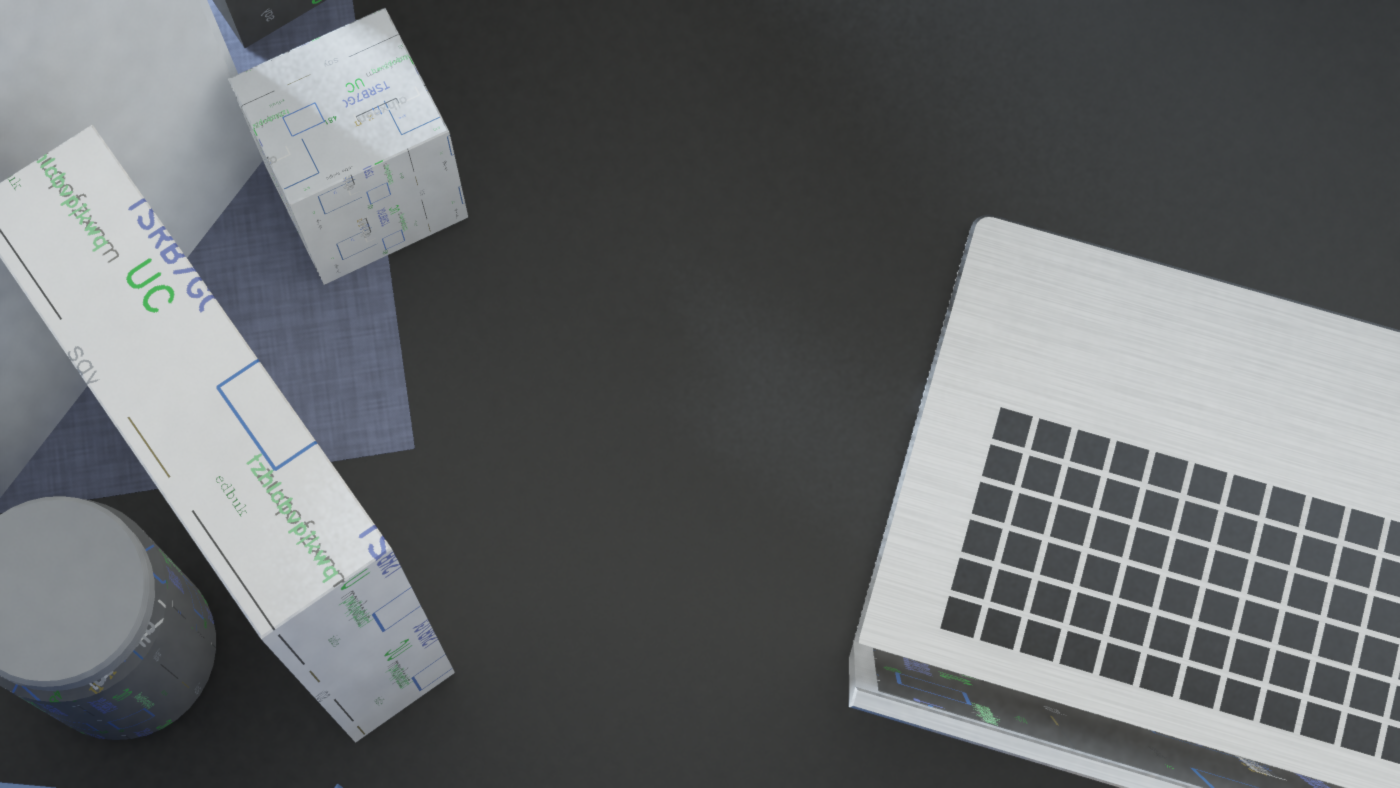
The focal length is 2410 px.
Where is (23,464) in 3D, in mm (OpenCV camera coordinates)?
(-320, 33, 1140)

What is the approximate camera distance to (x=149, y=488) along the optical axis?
3.743 ft

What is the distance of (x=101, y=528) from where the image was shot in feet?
3.251

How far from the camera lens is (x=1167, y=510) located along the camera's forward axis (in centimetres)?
113.3

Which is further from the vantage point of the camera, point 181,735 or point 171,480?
point 181,735

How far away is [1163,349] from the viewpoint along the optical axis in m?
1.155

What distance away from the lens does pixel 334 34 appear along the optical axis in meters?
1.084

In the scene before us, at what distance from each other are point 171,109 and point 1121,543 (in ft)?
1.562

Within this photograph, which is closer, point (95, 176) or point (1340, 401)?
point (95, 176)

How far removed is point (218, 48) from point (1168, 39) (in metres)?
0.473

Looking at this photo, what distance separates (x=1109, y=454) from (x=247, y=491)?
0.452m

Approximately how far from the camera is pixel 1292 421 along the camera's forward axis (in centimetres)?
114.7

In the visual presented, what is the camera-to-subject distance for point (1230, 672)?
111.3 centimetres

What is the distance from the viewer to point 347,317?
3.823 ft

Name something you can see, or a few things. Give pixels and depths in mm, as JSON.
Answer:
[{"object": "box", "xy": [353, 144], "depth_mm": 1069}]

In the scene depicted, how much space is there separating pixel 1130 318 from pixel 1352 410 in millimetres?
113

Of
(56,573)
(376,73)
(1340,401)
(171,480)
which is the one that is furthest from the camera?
(1340,401)

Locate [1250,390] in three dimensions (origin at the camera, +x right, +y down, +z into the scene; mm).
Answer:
(263, -2, 1151)
